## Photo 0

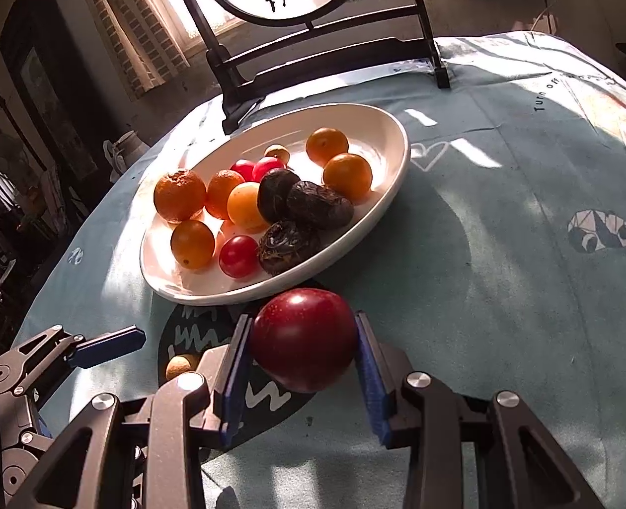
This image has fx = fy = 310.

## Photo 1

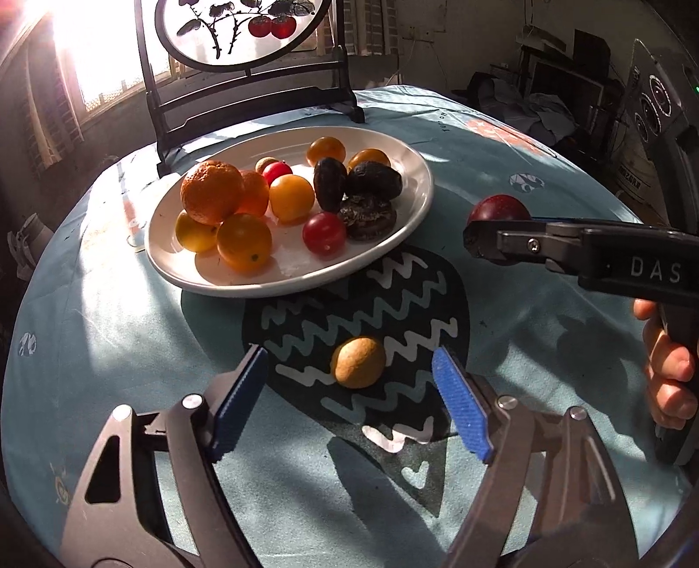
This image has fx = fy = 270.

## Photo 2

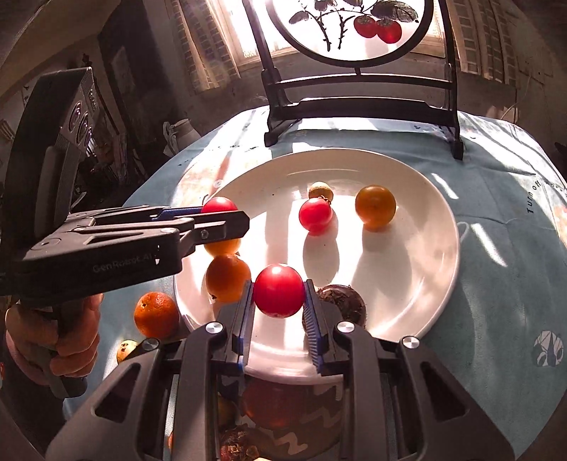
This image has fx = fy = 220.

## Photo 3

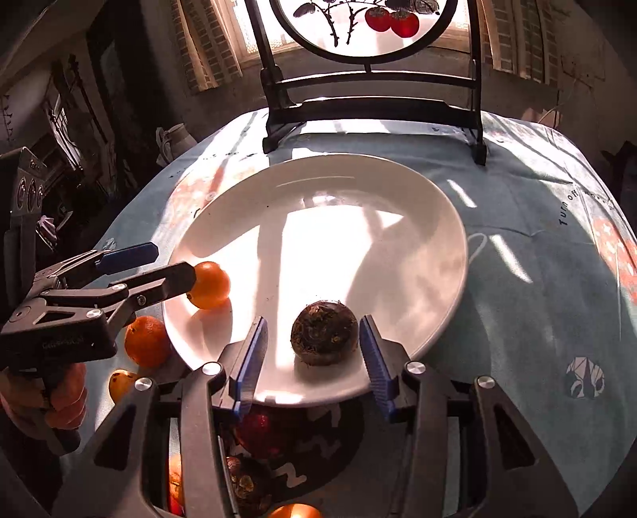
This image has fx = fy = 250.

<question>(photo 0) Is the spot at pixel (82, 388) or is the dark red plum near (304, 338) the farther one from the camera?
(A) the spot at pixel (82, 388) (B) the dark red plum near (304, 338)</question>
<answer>(A) the spot at pixel (82, 388)</answer>
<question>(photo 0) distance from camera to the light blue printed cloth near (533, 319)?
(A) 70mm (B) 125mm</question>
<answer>(B) 125mm</answer>
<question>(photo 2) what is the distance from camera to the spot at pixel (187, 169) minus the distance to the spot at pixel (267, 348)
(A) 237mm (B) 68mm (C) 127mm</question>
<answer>(A) 237mm</answer>
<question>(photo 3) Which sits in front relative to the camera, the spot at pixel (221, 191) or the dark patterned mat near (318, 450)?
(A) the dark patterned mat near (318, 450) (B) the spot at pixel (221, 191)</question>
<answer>(A) the dark patterned mat near (318, 450)</answer>
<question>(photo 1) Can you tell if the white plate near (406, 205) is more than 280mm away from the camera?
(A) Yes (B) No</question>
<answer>(B) No</answer>
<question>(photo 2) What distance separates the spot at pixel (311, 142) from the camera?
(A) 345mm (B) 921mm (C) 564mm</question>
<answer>(A) 345mm</answer>
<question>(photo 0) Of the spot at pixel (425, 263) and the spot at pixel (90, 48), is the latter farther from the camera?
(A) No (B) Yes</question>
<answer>(B) Yes</answer>
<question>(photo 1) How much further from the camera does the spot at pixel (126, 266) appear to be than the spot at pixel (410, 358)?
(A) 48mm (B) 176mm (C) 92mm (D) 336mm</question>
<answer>(A) 48mm</answer>
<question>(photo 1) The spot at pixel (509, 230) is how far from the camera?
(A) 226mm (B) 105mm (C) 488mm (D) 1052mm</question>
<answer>(B) 105mm</answer>
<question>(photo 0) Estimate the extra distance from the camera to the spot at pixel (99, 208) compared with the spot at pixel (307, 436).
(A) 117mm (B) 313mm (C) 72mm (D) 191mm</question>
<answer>(B) 313mm</answer>
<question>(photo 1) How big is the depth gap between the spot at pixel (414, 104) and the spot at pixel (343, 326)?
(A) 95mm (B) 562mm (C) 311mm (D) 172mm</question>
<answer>(C) 311mm</answer>
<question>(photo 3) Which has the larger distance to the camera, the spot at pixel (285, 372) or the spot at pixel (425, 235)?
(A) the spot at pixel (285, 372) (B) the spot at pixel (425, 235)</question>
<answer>(B) the spot at pixel (425, 235)</answer>
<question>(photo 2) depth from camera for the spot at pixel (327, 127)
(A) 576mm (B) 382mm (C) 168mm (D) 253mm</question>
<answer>(B) 382mm</answer>
